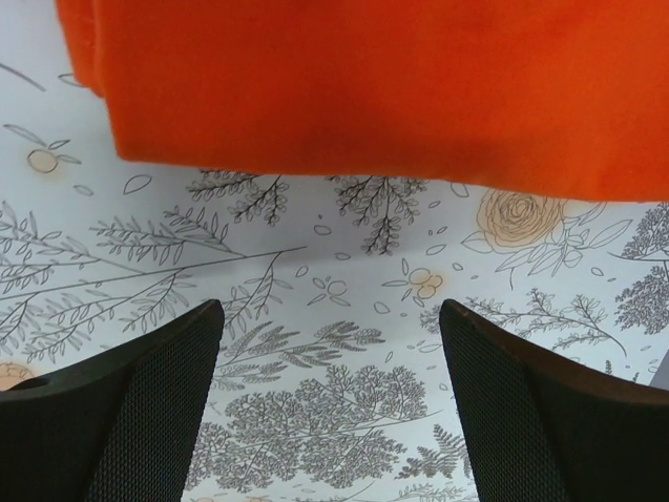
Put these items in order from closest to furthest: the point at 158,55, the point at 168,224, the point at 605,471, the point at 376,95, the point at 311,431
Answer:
the point at 605,471 → the point at 158,55 → the point at 376,95 → the point at 168,224 → the point at 311,431

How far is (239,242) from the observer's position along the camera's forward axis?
0.161 metres

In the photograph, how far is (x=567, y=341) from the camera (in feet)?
0.713

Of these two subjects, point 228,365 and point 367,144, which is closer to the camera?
point 367,144

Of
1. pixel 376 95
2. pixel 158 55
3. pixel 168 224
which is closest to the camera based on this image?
pixel 158 55

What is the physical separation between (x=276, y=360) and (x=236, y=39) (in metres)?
0.138

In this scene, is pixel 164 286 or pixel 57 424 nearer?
pixel 57 424

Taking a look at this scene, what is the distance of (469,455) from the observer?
0.389ft

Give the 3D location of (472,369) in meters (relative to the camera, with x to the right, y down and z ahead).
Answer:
(0.039, 0.033, 0.116)

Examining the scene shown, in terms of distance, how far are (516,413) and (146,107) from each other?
0.395 feet

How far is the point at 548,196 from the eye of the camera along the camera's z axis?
16.5 cm

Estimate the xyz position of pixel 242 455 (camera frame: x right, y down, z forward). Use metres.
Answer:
(-0.051, 0.114, 0.227)

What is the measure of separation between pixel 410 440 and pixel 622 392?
0.634 feet

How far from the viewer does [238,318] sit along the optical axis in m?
0.179

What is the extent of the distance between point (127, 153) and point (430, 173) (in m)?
0.101

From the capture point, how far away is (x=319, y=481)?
250mm

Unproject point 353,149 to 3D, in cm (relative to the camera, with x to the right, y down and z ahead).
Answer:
(0.6, -3.3, 13.6)

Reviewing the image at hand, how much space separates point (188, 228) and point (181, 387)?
6.6 centimetres

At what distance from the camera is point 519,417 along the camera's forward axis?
0.282 ft

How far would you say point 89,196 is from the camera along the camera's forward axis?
5.66 inches

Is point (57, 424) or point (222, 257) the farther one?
point (222, 257)

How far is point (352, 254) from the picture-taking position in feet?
0.561

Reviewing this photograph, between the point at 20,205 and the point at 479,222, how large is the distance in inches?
6.78
